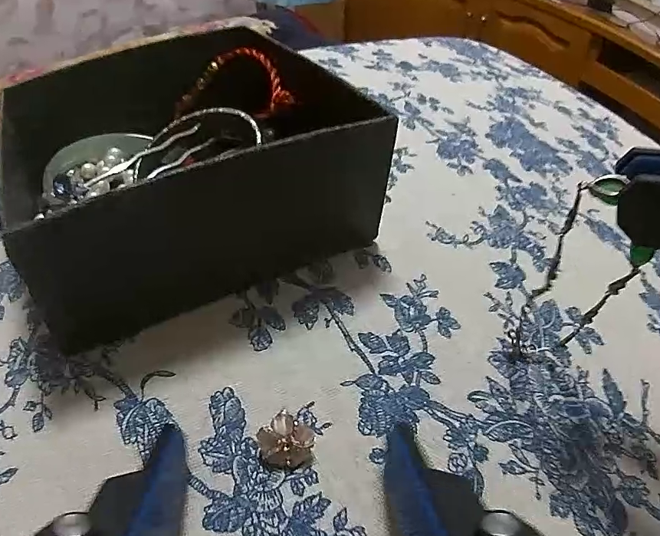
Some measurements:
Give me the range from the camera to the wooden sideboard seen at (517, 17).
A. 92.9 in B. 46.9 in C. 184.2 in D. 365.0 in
B.

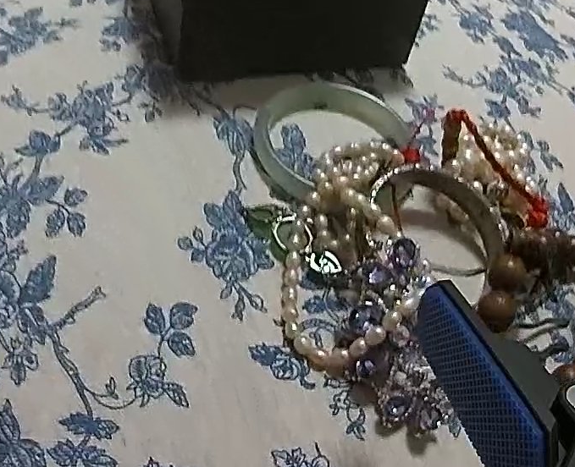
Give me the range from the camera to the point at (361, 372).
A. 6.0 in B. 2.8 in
A.

